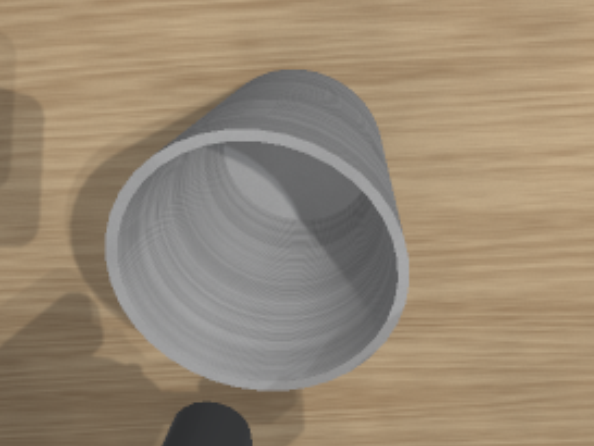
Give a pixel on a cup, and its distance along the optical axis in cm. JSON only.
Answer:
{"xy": [264, 238], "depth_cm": 31.1}

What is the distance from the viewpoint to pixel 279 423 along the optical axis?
370mm

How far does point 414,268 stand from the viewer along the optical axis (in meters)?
0.33

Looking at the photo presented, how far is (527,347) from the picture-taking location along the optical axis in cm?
33.8

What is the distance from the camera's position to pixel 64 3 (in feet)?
0.99
